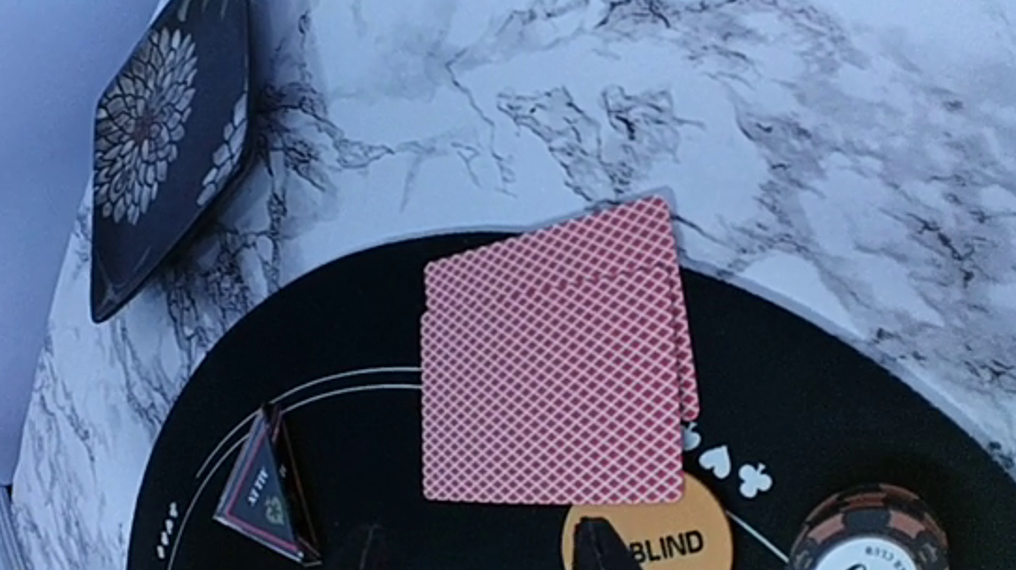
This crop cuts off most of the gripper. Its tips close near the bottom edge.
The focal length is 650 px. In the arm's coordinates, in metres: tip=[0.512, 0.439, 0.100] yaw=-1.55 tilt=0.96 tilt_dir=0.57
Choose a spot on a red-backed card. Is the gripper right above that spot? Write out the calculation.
Red-backed card: pixel (553, 385)
Going straight down, the gripper lands at: (658, 499)
Error right in the image ≈ -0.031 m
Error up in the image ≈ 0.034 m
Image right, in the arm's axes = (cos(yaw), sin(yaw)) = (cos(-1.55), sin(-1.55)) = (0.021, -1.000)
Image up, in the arm's axes = (-sin(yaw), cos(yaw)) = (1.000, 0.021)
Move = error right × image right + error up × image up = -0.031 × (0.021, -1.000) + 0.034 × (1.000, 0.021) = (0.033, 0.032) m
Goal = tip + move = (0.512, 0.439) + (0.033, 0.032) = (0.545, 0.471) m
Length of the move = √(0.033² + 0.032²) = 0.046 m
Lined up (within 0.02 m)? 0.046 ≥ 0.02, so no
